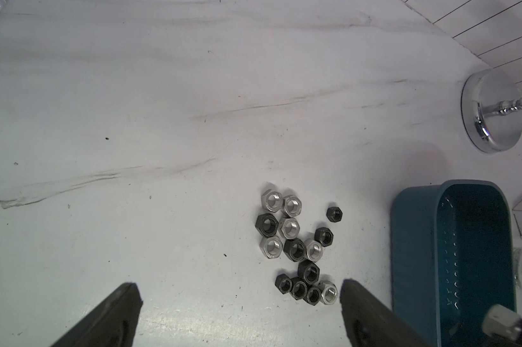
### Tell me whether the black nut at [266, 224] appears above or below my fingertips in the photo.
Above

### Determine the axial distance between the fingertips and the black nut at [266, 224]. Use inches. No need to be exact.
6 inches

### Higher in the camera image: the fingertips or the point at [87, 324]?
The fingertips

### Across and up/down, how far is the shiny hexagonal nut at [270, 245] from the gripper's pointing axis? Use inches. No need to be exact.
Right: 2 inches and down: 4 inches

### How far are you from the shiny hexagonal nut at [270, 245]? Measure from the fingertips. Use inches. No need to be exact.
7 inches

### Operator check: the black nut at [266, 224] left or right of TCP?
Right

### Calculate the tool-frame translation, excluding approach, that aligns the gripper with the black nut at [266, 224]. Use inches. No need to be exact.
Right: 2 inches and down: 3 inches

